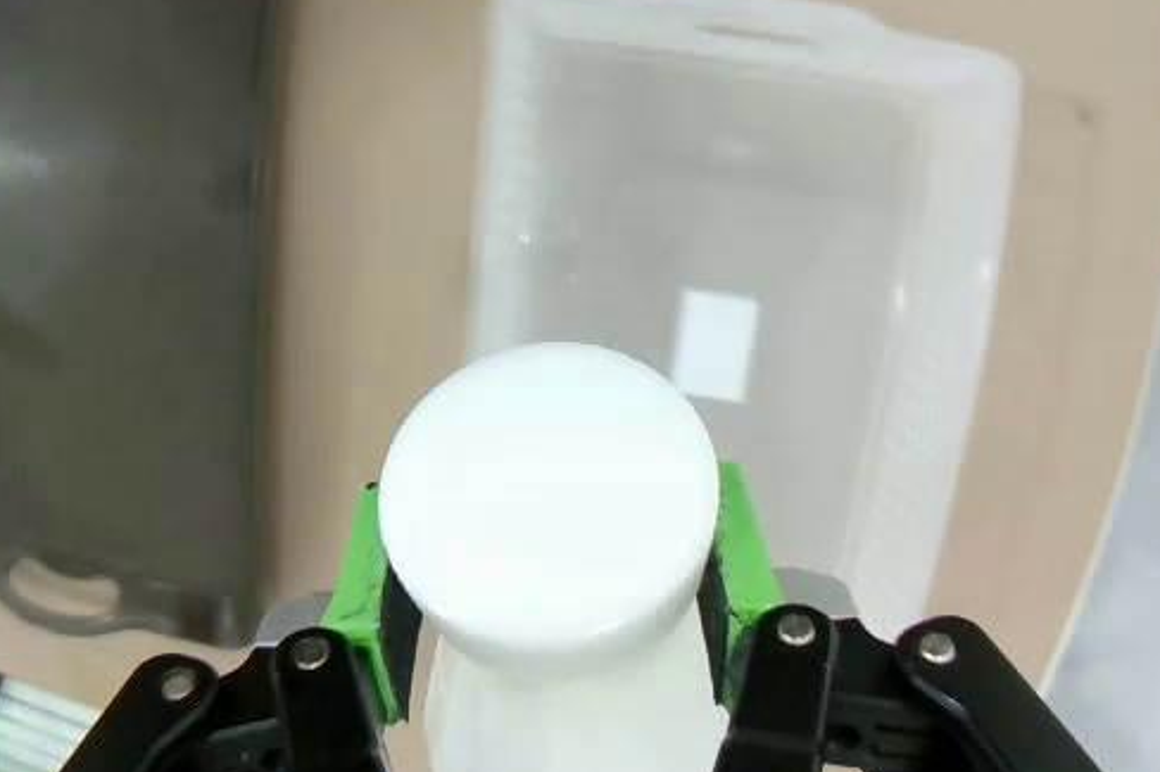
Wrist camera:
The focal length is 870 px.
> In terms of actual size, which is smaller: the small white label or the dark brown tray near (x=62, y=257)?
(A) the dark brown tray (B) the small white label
B
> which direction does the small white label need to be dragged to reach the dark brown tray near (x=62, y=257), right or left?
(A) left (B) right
A
